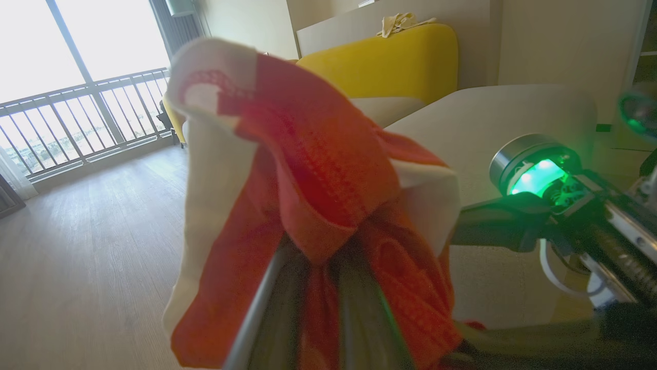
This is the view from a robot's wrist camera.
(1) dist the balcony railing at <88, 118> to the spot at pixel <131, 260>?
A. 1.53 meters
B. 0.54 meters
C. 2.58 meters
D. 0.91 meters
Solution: C
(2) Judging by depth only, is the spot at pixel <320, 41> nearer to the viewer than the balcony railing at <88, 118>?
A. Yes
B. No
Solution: A
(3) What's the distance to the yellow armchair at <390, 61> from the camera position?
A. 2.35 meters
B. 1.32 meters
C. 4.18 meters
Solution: B
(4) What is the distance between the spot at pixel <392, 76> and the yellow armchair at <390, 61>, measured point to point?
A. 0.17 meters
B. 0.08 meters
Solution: B
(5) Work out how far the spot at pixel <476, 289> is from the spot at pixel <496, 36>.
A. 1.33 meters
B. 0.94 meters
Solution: A
